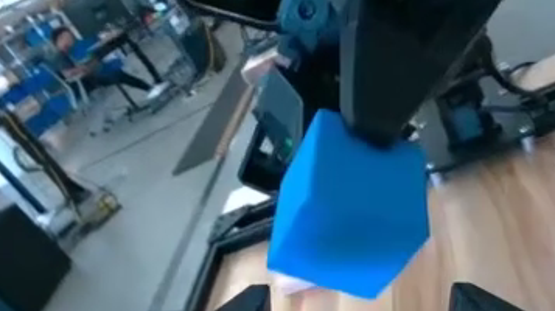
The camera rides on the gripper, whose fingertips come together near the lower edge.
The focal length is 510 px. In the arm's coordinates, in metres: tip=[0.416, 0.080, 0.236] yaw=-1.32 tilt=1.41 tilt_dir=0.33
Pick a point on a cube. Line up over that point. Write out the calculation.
Cube: at (349, 221)
Spot straight below the gripper: below the picture
Gap right in the picture ~ 0.005 m
Gap up in the picture ~ 0.006 m
Picture right, in the arm's axes = (cos(yaw), sin(yaw)) = (cos(-1.32), sin(-1.32)) = (0.248, -0.969)
Picture up, in the arm's axes = (-sin(yaw), cos(yaw)) = (0.969, 0.248)
Move = gap right * picture right + gap up * picture up = 0.005 * (0.248, -0.969) + 0.006 * (0.969, 0.248) = (0.007, -0.003) m
New position = tip + move = (0.416, 0.080) + (0.007, -0.003) = (0.423, 0.077) m
Distance to move = sqrt(0.007**2 + (-0.003)**2) = 0.008 m
Already lined up (within 0.02 m)? 0.008 < 0.02, so yes
